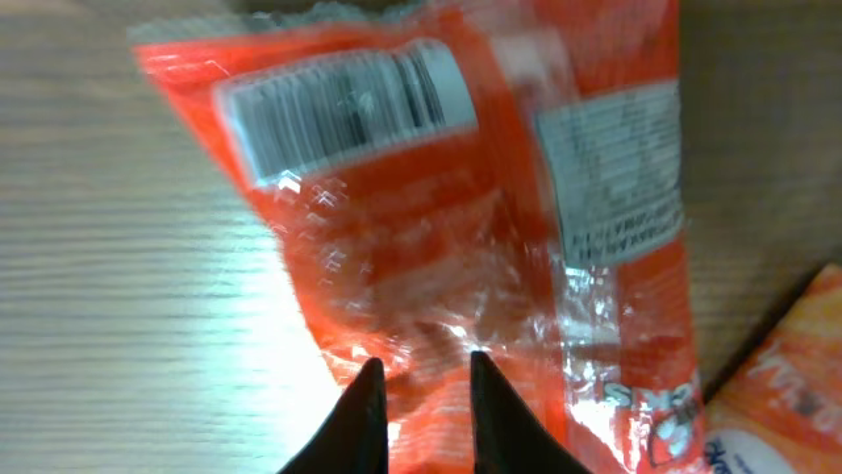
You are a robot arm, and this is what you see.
**Question:** Give an estimate of the overall length of the barcode @ (322, 111).
**Answer:** around 44 mm

**Question:** Along the viewing direction, how far away is the barcode @ (322, 111)?
**Answer:** Its depth is about 78 mm.

